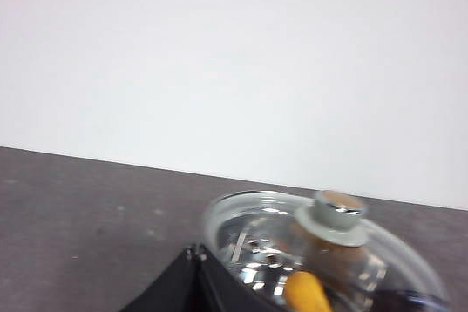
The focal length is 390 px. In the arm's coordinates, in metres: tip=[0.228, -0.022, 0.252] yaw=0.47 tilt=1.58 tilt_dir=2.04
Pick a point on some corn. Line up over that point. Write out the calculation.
Corn: pixel (309, 297)
Where the gripper would land: below the picture
Gap right in the picture ≈ 0.152 m
Gap up in the picture ≈ 0.222 m
Picture right, in the arm's axes = (cos(yaw), sin(yaw)) = (cos(0.47), sin(0.47)) = (0.892, 0.453)
Picture up, in the arm's axes = (-sin(yaw), cos(yaw)) = (-0.453, 0.892)
Move = gap right × picture right + gap up × picture up = 0.152 × (0.892, 0.453) + 0.222 × (-0.453, 0.892) = (0.035, 0.267) m
New position = tip + move = (0.228, -0.022) + (0.035, 0.267) = (0.263, 0.245) m
Length of the move = √(0.035² + 0.267²) = 0.269 m
Lined up to begin with (within 0.02 m)? 0.269 ≥ 0.02, so no
